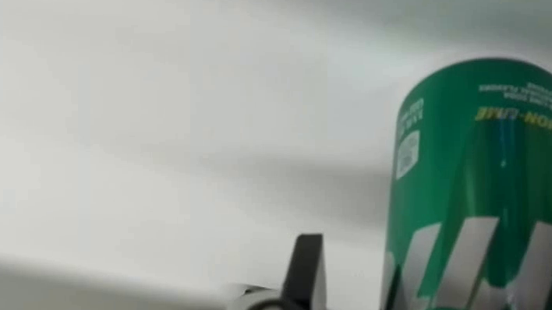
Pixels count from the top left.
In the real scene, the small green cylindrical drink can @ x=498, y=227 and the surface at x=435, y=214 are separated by 0.6 inches, point to point.
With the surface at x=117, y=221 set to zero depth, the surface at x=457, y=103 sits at -5.0 inches.
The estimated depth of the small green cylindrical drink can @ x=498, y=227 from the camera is 5.0 inches.
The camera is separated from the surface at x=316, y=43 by 6.8 inches.
